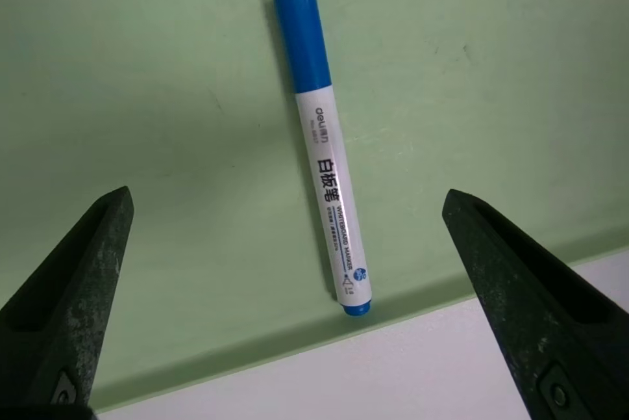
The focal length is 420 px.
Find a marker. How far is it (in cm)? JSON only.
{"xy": [296, 6], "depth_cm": 15.7}
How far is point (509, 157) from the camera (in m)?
0.20
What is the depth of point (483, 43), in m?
0.18
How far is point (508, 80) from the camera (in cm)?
18.8
